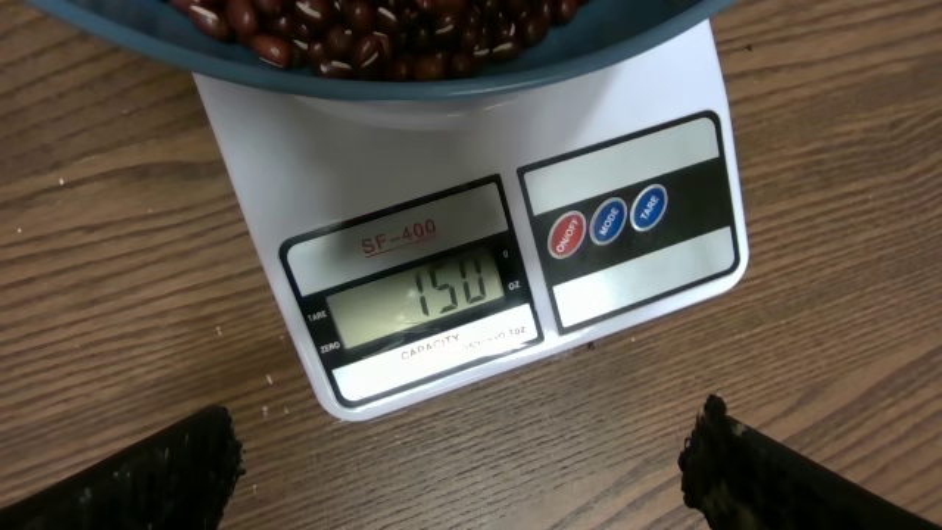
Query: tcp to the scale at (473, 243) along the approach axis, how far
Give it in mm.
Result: 63
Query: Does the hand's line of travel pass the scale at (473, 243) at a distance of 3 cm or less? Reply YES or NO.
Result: YES
